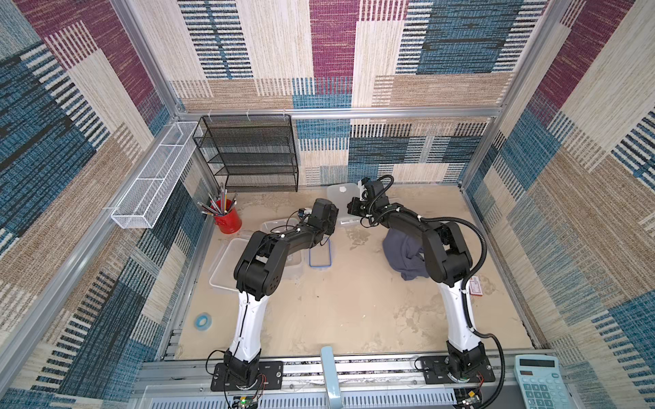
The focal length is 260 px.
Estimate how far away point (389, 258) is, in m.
0.96
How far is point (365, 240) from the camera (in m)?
1.04
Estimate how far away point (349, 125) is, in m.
1.02
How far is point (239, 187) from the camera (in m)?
1.24
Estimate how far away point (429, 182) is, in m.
1.26
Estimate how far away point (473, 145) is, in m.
1.10
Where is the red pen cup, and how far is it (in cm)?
(227, 217), 101.3 cm
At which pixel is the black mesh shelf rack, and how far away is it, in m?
(247, 150), 1.112 m
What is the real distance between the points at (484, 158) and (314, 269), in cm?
85.8
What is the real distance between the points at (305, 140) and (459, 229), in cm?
70.1
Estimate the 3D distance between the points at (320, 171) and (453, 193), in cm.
63.6
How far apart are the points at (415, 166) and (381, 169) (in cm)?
15.3
